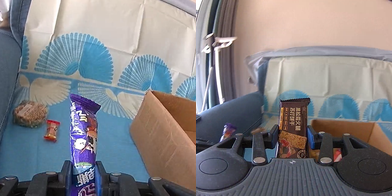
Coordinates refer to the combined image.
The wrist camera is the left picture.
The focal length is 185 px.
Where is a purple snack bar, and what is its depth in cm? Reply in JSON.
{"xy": [83, 133], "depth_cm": 15.2}
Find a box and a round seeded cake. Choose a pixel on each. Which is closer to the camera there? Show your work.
Box: pixel (169, 127), depth ≈ 33.1 cm
Round seeded cake: pixel (29, 113), depth ≈ 41.5 cm
Comparison: 33.1 < 41.5
Closer to the camera: box
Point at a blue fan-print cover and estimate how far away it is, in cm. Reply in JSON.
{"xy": [114, 143], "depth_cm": 44.2}
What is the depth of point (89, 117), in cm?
16.0
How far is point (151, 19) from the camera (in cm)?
61.7
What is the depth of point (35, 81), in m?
0.583
